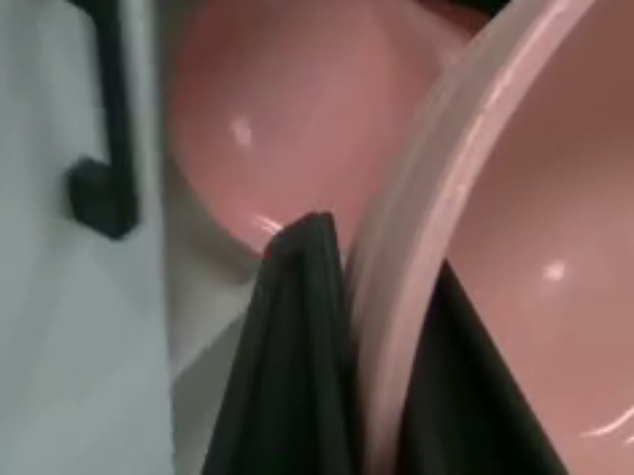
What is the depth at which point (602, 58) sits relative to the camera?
5.30 inches

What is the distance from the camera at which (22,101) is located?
0.235 meters

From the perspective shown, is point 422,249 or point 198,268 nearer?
point 422,249

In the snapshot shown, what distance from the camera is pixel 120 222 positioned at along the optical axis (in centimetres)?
26.5

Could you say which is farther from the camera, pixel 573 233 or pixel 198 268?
pixel 198 268

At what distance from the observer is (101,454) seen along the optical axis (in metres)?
0.366

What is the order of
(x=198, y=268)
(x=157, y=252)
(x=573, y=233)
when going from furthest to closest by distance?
1. (x=198, y=268)
2. (x=157, y=252)
3. (x=573, y=233)

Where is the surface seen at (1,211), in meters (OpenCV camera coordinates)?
(-0.089, -0.007, 0.246)

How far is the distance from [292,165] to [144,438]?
157 mm

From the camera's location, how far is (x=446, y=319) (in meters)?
0.095

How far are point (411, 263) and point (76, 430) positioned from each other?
281 mm

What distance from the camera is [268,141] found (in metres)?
0.458

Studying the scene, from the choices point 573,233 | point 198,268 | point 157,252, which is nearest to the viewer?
point 573,233

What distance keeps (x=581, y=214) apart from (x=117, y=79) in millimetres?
130

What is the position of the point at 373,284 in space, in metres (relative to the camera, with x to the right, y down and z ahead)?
(0.006, 0.005, 0.093)

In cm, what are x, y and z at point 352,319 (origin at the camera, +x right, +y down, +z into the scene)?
(0.4, 0.9, 9.6)

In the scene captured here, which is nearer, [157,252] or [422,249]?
[422,249]

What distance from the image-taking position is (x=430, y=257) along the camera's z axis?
0.087m

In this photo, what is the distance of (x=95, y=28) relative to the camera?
220 millimetres

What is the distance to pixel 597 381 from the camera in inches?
6.33

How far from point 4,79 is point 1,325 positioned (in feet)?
0.266

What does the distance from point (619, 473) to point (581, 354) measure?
0.024 m

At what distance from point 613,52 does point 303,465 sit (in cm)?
8.5
